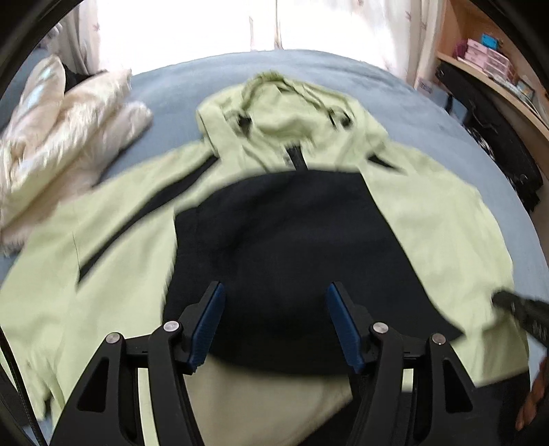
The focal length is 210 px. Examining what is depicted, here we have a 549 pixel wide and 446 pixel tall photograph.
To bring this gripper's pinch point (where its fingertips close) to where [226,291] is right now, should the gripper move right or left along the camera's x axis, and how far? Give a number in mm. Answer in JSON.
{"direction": "left", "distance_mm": 32}

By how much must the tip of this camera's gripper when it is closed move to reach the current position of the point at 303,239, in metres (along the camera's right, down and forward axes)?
(0.024, -0.029, 0.035)

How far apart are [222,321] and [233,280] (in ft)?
0.100

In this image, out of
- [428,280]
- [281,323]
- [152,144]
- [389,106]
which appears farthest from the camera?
[389,106]

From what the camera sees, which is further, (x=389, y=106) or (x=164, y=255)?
(x=389, y=106)

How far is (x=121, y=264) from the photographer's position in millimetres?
149

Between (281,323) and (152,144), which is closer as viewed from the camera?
(281,323)

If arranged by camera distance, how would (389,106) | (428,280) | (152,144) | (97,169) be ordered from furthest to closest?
(389,106) → (152,144) → (97,169) → (428,280)

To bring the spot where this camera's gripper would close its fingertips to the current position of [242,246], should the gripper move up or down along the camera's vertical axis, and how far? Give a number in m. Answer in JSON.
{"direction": "up", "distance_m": 0.023}

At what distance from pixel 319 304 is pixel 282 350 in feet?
0.133

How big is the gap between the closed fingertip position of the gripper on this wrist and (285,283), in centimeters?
1.8

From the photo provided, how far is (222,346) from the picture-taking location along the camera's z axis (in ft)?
0.392

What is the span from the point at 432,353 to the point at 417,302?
4.13 inches

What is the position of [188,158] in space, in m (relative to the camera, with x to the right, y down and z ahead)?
(-0.100, -0.087, 0.226)

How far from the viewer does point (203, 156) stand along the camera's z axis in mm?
225

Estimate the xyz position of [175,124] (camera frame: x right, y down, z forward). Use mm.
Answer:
(-158, -175, 284)

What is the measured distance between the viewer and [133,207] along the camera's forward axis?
0.611 ft

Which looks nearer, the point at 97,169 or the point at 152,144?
the point at 97,169

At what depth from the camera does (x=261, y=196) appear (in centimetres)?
19.0

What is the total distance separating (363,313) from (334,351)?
5.4 cm

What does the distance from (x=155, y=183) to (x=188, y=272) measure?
0.125 meters

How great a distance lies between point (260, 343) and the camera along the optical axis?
0.122 meters

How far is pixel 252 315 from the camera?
0.132 metres

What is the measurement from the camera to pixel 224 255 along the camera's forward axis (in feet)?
0.513

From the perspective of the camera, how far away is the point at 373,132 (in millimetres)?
235

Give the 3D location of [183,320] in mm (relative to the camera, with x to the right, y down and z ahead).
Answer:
(-39, 38, 80)

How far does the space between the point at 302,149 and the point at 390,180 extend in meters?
0.112
